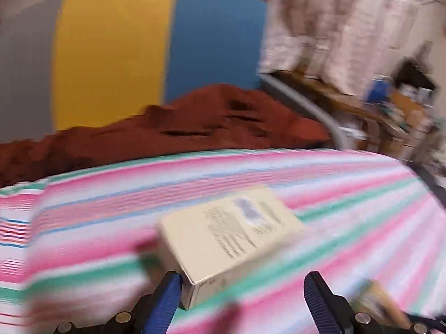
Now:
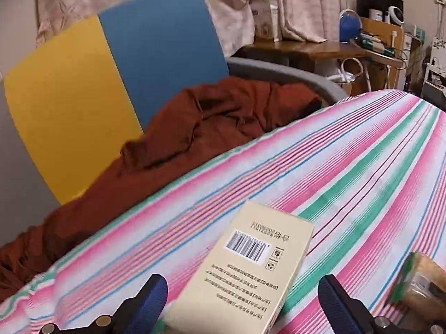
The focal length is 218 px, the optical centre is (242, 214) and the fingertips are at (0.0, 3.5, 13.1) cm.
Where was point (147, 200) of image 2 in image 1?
[162, 158]
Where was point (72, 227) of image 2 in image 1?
[85, 151]
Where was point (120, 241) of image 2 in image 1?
[127, 180]
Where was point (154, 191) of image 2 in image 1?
[170, 153]
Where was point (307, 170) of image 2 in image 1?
[305, 188]
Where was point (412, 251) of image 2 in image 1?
[370, 279]
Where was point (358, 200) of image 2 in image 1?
[337, 225]
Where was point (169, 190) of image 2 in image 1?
[186, 157]
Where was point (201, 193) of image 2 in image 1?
[215, 170]
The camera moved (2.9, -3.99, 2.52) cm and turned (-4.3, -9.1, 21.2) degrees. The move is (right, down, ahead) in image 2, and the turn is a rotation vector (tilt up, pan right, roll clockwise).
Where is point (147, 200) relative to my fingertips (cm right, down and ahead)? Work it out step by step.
In image 1: (162, 158)
Lens distortion: small
Corrected for the turn = (162, 158) rotated by (4.3, 9.1, -21.2) degrees = (181, 170)
Parallax in x = 181 − 147 = 34 px
Pixels from centre = 181 − 242 = -61 px
Depth = (focal length × move right − pixels from centre × move ahead) ÷ parallax = (218 × 2.9 − (-61) × 2.52) ÷ 34 = (632.2 − (-153.72)) ÷ 34 = 785.92 ÷ 34 = 23.1 cm
Right of the camera ≈ -10.8 cm
Down from the camera ≈ -1.6 cm
From the fingertips = (right, down, depth) − fingertips = (-10.8, -1.6, 23.1) − (0.0, 3.5, 13.1) = (-10.8, -5.1, 10.0) cm
Between the fingers? no
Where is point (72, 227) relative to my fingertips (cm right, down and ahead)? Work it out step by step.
In image 1: (85, 151)
Lens distortion: significant, but it mostly cancels in the depth
Corrected for the turn = (85, 151) rotated by (4.3, 9.1, -21.2) degrees = (117, 191)
Parallax in x = 117 − 72 = 45 px
Pixels from centre = 117 − 242 = -125 px
Depth = (focal length × move right − pixels from centre × move ahead) ÷ parallax = (218 × 2.9 − (-125) × 2.52) ÷ 45 = (632.2 − (-315)) ÷ 45 = 947.2 ÷ 45 = 21.0 cm
Right of the camera ≈ -21.1 cm
Down from the camera ≈ 1.6 cm
From the fingertips = (right, down, depth) − fingertips = (-21.1, 1.6, 21.0) − (0.0, 3.5, 13.1) = (-21.1, -1.9, 7.9) cm
Between the fingers? no
